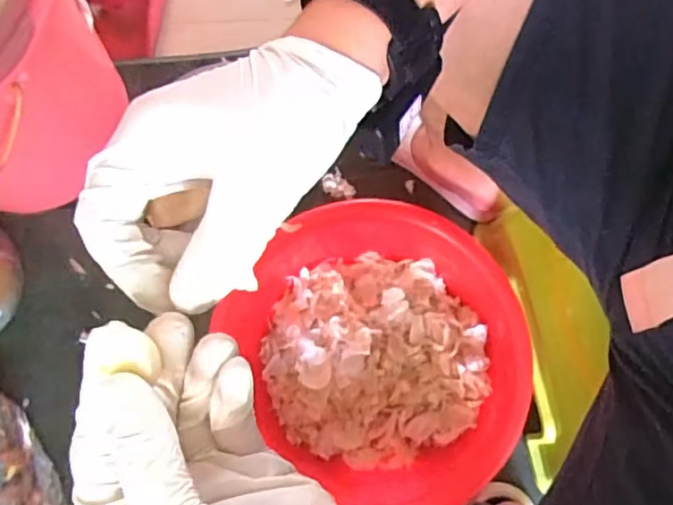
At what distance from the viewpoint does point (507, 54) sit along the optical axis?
387mm

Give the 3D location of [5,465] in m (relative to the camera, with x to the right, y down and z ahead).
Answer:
(-0.368, 0.237, 0.699)

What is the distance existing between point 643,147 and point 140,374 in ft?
1.10

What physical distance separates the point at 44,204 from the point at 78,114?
0.406 feet

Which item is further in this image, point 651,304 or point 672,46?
point 672,46

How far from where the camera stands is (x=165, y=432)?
0.690ft

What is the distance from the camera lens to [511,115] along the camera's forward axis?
0.41m

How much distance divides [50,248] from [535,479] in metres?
0.70

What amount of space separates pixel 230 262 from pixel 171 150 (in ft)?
0.16

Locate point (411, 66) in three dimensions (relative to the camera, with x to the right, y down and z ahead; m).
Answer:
(0.036, -0.088, 0.286)

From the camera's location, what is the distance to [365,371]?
29.09 inches

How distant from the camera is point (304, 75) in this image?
251 mm

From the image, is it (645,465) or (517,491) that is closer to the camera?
(645,465)

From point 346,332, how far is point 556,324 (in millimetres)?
247

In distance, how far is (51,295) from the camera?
2.753ft

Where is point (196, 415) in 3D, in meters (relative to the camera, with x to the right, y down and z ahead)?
(-0.057, 0.067, 0.253)

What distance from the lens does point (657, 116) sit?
1.250 feet

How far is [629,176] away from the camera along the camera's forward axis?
391 mm

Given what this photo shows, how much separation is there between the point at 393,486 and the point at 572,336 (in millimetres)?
266

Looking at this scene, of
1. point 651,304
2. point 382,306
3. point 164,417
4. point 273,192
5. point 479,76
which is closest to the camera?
point 164,417

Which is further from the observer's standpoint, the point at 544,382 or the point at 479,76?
the point at 544,382

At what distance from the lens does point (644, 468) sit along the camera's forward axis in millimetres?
363

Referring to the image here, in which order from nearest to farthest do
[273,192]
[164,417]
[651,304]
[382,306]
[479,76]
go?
[164,417]
[273,192]
[651,304]
[479,76]
[382,306]
